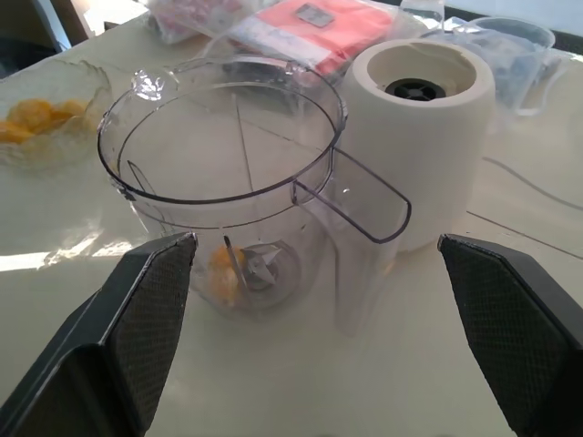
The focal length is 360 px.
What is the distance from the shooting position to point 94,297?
0.065 metres

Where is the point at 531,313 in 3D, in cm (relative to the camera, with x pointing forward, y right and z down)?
(6.3, 4.4, 1.7)

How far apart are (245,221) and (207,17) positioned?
21.15 inches

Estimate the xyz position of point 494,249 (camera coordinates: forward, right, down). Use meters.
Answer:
(0.078, 0.046, 0.007)

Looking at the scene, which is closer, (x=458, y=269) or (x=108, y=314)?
(x=108, y=314)

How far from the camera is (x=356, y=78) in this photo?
25.0cm

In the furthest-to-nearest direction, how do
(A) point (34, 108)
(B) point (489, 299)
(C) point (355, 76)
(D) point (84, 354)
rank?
(A) point (34, 108) > (C) point (355, 76) > (B) point (489, 299) > (D) point (84, 354)

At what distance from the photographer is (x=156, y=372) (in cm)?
7.1

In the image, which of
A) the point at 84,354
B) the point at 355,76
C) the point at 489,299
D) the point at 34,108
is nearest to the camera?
the point at 84,354

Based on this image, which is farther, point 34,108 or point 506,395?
point 34,108

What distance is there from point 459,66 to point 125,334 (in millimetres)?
287

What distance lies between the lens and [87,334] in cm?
5.7

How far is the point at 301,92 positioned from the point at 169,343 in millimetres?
177

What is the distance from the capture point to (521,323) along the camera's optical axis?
0.066 m

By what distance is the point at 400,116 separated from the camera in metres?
0.237

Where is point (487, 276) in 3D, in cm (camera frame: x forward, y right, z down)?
(7.7, 4.4, 1.3)

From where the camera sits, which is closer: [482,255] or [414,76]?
[482,255]

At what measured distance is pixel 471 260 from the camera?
0.085 metres

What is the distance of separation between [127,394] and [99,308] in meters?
0.016

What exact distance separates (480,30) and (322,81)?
0.453 meters

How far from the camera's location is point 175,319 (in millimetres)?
83

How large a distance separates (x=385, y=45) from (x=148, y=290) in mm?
283

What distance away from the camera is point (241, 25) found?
0.539 m
